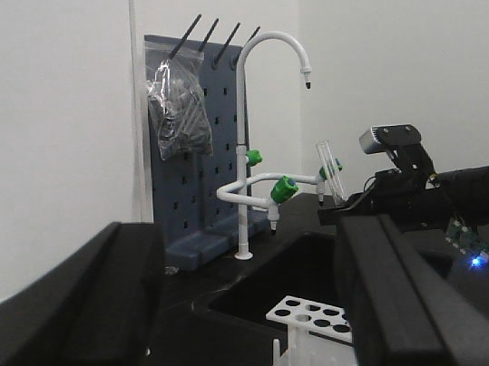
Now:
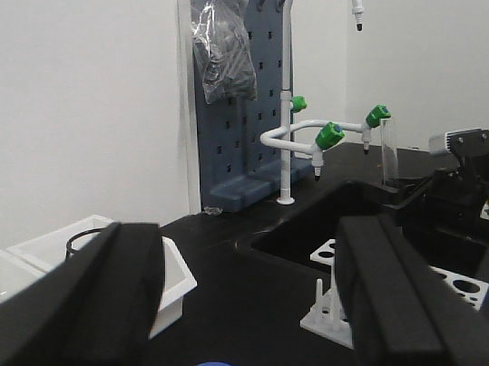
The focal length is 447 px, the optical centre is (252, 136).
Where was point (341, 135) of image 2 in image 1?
[295, 188]
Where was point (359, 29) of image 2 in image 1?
[308, 87]
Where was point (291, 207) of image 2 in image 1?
[249, 263]
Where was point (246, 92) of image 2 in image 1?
[202, 148]
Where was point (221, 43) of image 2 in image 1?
[176, 100]
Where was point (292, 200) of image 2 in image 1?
[250, 255]
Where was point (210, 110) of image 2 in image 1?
[166, 166]
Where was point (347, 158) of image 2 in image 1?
[304, 209]
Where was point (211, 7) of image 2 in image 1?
[166, 66]
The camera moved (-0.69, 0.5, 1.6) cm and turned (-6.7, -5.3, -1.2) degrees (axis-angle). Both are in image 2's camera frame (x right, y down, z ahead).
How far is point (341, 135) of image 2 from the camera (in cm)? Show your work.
In image 1: (295, 188)
Lens distortion: small
With the camera's turn undone = (295, 188) rotated by (6.7, 5.3, 1.2) degrees = (336, 137)
Disparity in x = 336 − 341 = -5 px, too small to triangulate
Depth ≈ 87.1 cm
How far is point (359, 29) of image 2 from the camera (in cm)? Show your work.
In image 1: (308, 87)
Lens distortion: small
With the camera's turn undone = (308, 87) rotated by (6.7, 5.3, 1.2) degrees = (354, 34)
Disparity in x = 354 − 359 = -5 px, too small to triangulate
Depth ≈ 93.5 cm
